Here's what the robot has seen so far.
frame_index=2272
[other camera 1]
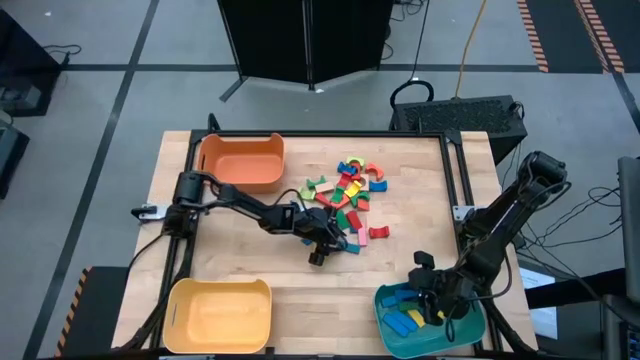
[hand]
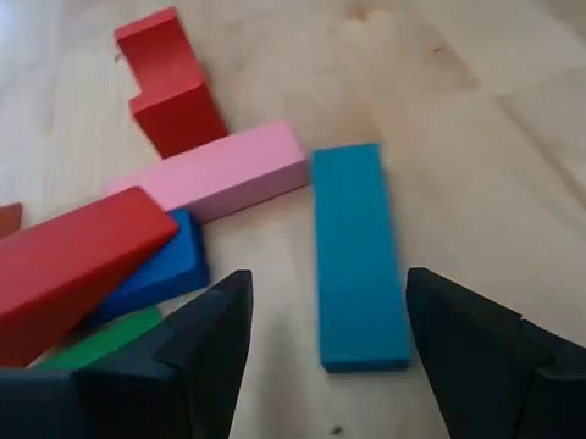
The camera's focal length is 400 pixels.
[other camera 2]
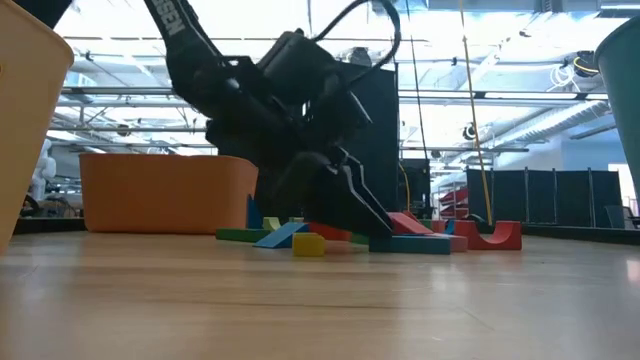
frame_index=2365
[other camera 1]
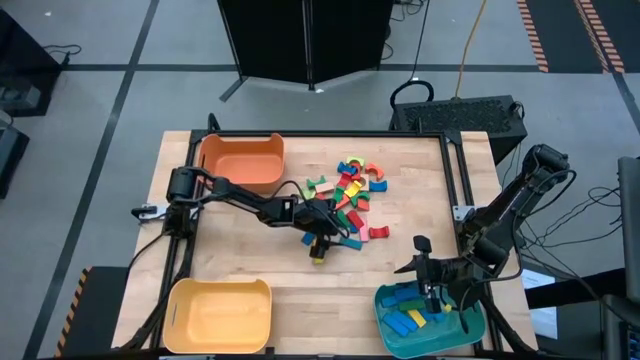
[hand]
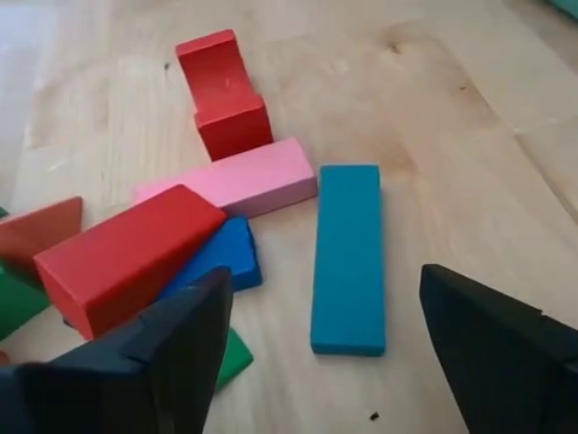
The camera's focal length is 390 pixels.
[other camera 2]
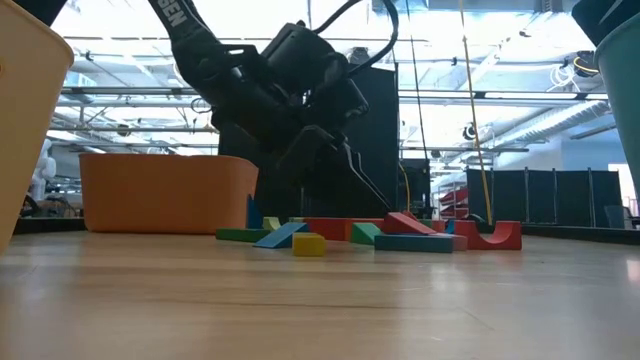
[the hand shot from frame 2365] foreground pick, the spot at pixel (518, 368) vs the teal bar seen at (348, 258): The spot at pixel (518, 368)
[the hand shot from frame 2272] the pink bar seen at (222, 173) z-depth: 0.141 m
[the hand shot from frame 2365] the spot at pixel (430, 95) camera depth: 0.193 m
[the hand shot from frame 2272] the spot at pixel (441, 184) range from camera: 0.139 m
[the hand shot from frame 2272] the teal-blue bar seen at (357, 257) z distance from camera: 0.116 m
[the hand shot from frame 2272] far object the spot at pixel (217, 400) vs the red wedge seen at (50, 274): The red wedge seen at (50, 274)
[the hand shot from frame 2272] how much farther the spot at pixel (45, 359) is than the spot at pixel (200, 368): 0.050 m
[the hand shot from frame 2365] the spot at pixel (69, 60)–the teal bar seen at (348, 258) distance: 0.225 m
